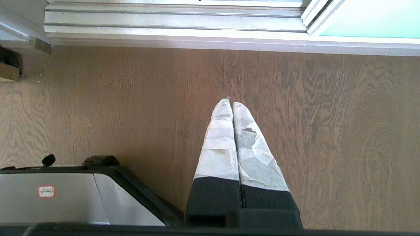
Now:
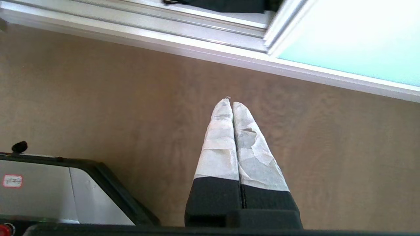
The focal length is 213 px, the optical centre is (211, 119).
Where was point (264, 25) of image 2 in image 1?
[302, 3]
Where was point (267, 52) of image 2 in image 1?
[307, 31]
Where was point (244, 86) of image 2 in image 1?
[284, 70]
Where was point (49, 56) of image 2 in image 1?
[91, 70]
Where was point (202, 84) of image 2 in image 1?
[241, 74]
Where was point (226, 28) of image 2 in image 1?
[260, 13]
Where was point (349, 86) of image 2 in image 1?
[398, 52]
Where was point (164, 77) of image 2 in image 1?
[202, 73]
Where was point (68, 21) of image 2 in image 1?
[106, 33]
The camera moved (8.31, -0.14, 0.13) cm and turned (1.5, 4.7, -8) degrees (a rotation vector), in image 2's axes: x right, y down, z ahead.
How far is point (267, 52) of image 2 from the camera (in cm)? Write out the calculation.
Same point in image 1: (307, 31)
Lens distortion: small
Corrected for the turn = (307, 31) rotated by (-1.5, -4.7, 8) degrees = (296, 53)
Shift in x = 296 - 267 = 29 px
Pixels from centre = 296 - 211 = 85 px
Depth = (focal length · move right - pixels from centre · move ahead) / shift = (213 · 8.31 - 85 · 0.13) / 29 = (1770.03 - 11.05) / 29 = 1758.98 / 29 = 60.7 cm
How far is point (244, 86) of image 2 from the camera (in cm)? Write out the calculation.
Same point in image 1: (284, 70)
Lens distortion: small
Corrected for the turn = (284, 70) rotated by (-1.5, -4.7, 8) degrees = (270, 86)
Shift in x = 270 - 244 = 26 px
Pixels from centre = 270 - 211 = 59 px
Depth = (focal length · move right - pixels from centre · move ahead) / shift = (213 · 8.31 - 59 · 0.13) / 26 = (1770.03 - 7.67) / 26 = 1762.36 / 26 = 67.8 cm
